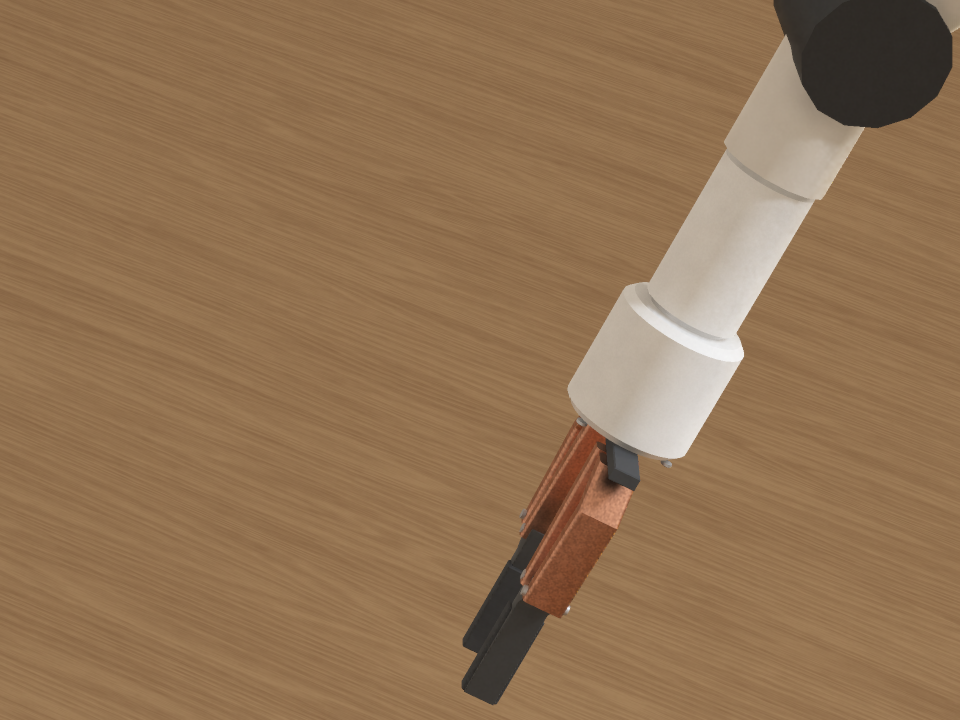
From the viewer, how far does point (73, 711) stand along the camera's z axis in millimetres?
3230

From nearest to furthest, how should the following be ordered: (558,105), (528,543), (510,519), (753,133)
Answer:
(753,133) < (528,543) < (510,519) < (558,105)

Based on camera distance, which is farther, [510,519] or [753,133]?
[510,519]

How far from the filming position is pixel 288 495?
11.760 ft

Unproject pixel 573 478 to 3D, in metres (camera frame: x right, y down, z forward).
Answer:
(0.040, 0.051, 1.366)

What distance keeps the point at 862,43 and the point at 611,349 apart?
0.547 ft

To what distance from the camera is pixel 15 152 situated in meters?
4.120

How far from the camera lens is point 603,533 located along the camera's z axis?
1304mm

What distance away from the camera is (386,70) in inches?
174.78

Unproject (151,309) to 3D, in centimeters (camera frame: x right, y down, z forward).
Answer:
(-39.8, -6.1, 385.9)

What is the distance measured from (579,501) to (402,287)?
266.2 cm

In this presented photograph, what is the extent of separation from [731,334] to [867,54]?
0.136 metres

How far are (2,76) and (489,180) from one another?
67.1cm

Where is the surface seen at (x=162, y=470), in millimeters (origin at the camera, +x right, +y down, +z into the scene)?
(-358, 124, 3591)

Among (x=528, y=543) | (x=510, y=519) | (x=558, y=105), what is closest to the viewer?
(x=528, y=543)

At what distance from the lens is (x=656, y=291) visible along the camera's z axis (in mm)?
1306

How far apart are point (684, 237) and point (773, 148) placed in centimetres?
5.6

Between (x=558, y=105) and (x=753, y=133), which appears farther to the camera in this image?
(x=558, y=105)

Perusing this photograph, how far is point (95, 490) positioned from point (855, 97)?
2.373 m

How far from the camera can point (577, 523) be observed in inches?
51.27

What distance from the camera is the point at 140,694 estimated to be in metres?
3.266

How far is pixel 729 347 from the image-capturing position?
1.310 m

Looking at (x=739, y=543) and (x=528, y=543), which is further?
(x=739, y=543)
